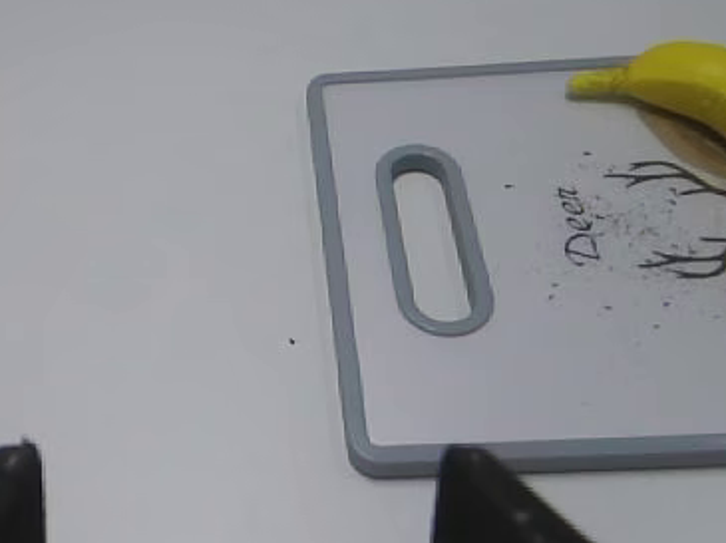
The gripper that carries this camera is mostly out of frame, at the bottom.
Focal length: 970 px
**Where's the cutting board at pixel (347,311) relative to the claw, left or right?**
Right

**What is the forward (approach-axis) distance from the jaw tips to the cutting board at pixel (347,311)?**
About 27.5 centimetres

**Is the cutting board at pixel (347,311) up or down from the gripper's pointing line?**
Down

